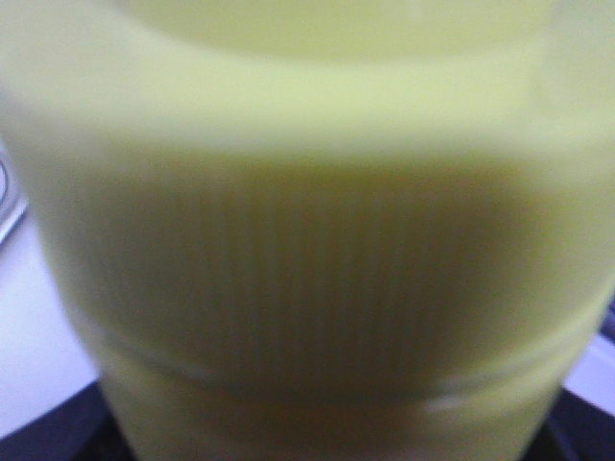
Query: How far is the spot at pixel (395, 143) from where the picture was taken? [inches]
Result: 6.3 in.
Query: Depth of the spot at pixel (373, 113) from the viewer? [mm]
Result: 241 mm.
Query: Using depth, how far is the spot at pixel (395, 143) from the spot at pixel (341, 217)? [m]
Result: 0.038 m.
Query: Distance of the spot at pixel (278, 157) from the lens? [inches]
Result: 5.9 in.
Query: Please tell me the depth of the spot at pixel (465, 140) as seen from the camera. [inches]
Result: 7.3 in.
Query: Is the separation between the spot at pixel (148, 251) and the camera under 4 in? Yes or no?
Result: No.
